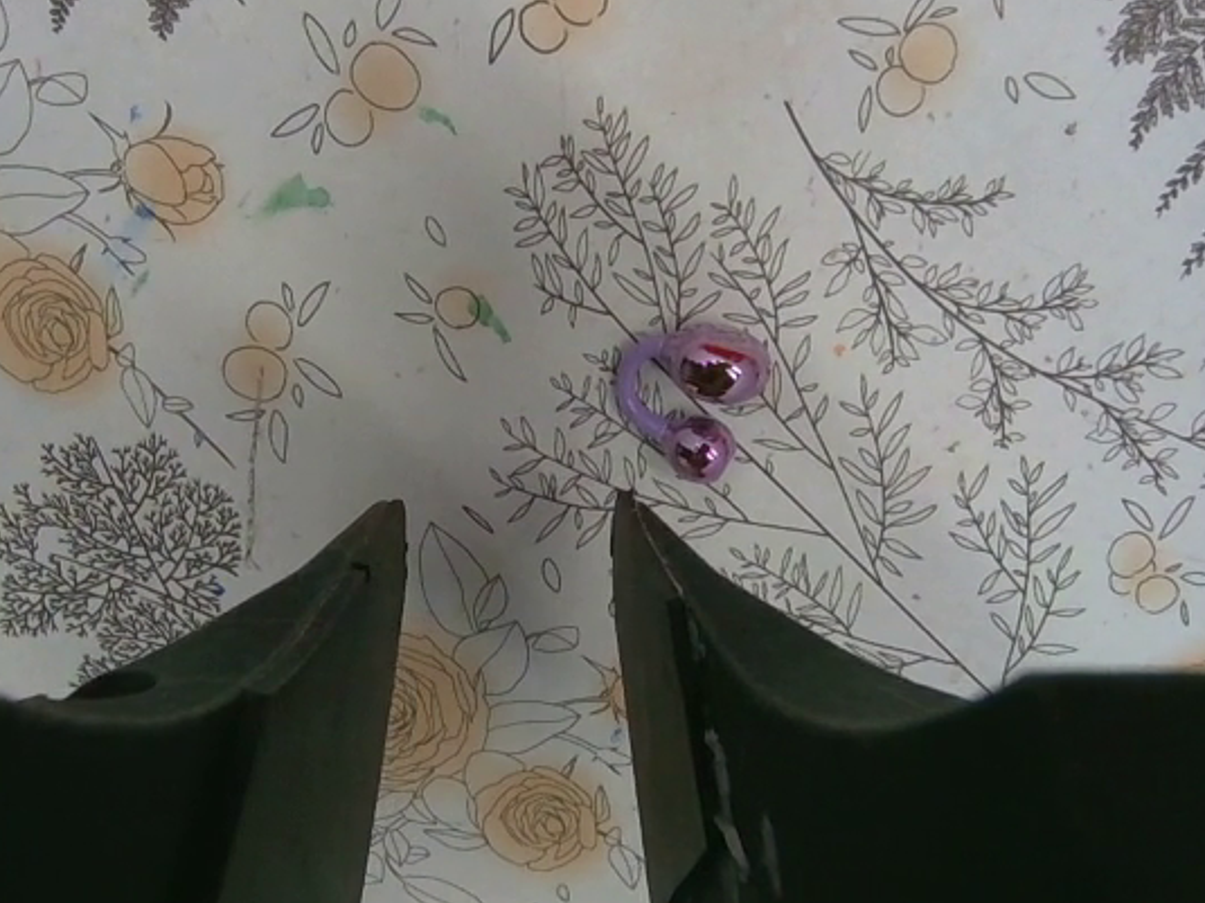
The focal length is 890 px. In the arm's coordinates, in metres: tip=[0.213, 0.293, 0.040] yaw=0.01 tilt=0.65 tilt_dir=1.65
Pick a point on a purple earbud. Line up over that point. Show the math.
Purple earbud: pixel (719, 363)
Spot straight below the gripper: (517, 473)
Offset right in the image ≈ 0.037 m
Offset up in the image ≈ 0.024 m
Image right, in the arm's axes = (cos(yaw), sin(yaw)) = (cos(0.01), sin(0.01)) = (1.000, 0.010)
Image up, in the arm's axes = (-sin(yaw), cos(yaw)) = (-0.010, 1.000)
Move = offset right × image right + offset up × image up = 0.037 × (1.000, 0.010) + 0.024 × (-0.010, 1.000) = (0.037, 0.024) m
Target = tip + move = (0.213, 0.293) + (0.037, 0.024) = (0.250, 0.317) m
Length of the move = √(0.037² + 0.024²) = 0.044 m
Lined up already (within 0.02 m)? 0.044 ≥ 0.02, so no
